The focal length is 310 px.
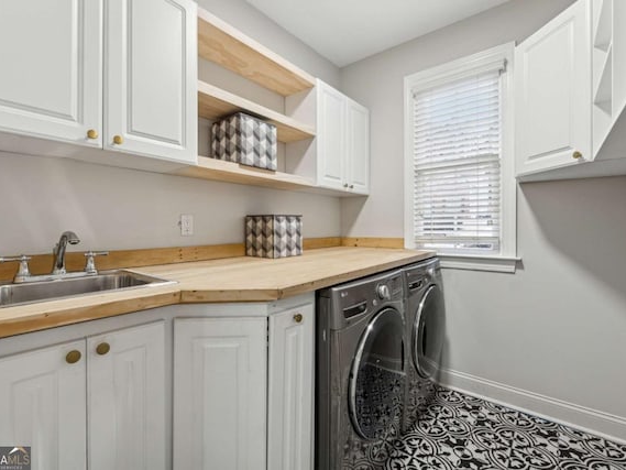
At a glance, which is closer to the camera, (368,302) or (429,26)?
(368,302)

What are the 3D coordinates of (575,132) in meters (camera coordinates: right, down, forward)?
(1.28, -0.50, 1.51)

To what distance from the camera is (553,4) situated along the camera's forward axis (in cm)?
196

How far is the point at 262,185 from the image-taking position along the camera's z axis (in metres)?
2.20

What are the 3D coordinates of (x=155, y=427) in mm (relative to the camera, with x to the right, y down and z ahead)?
(-510, 624, 1006)

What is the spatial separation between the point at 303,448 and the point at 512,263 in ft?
5.85

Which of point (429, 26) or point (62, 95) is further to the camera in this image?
point (429, 26)

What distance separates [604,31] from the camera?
1285mm

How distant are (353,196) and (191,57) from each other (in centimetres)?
181

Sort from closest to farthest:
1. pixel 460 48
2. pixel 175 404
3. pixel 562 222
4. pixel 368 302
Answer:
pixel 175 404
pixel 368 302
pixel 562 222
pixel 460 48

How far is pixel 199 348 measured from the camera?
41.7 inches

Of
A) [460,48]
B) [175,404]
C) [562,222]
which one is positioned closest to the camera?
[175,404]

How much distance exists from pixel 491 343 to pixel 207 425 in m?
1.99

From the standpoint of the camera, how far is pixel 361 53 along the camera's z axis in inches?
108

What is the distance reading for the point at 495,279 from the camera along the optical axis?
219 centimetres

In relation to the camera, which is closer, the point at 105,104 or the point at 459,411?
the point at 105,104

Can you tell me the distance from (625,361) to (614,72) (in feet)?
5.84

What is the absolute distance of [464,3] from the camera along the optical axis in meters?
2.14

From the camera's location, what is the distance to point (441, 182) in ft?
8.00

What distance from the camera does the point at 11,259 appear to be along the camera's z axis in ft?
3.73

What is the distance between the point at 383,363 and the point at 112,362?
1.11 meters

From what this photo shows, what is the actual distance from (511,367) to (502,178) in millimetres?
1291

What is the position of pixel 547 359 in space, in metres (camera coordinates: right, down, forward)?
(1.51, 0.80, 2.00)
